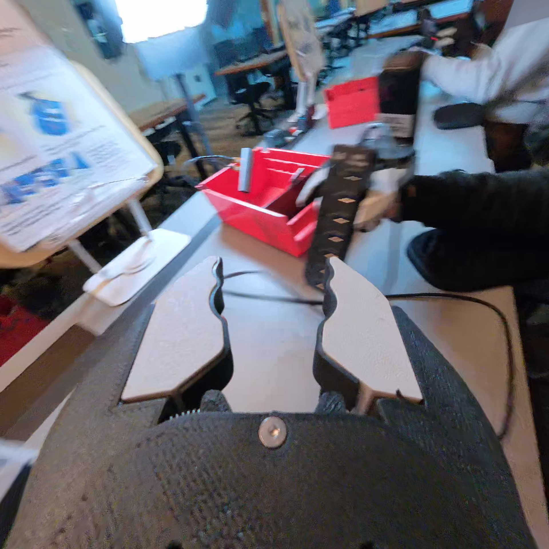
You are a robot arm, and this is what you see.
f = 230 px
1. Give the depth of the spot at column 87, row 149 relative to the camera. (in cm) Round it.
42
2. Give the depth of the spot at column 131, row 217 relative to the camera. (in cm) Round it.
240
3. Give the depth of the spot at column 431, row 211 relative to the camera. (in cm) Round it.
33
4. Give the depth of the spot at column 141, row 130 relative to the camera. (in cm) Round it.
159
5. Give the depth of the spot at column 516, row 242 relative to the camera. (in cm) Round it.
33
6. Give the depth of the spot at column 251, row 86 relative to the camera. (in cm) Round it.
300
